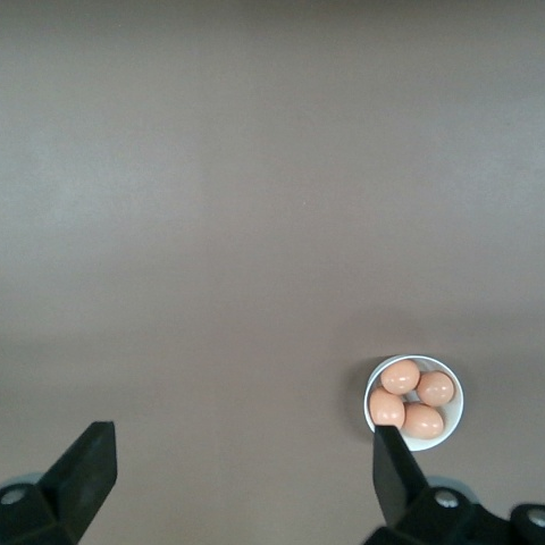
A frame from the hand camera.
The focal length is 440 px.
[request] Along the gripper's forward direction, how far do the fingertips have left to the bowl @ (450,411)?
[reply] roughly 35 cm
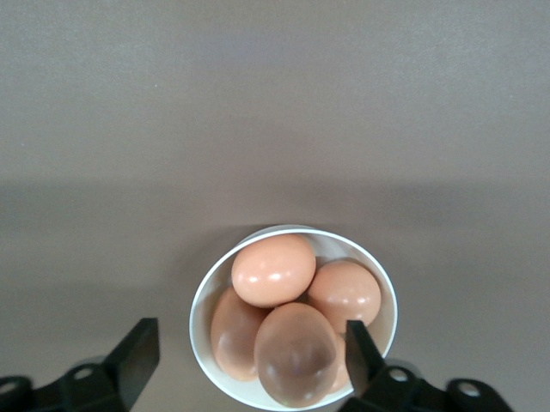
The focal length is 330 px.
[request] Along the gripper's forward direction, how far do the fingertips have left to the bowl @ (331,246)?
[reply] roughly 4 cm
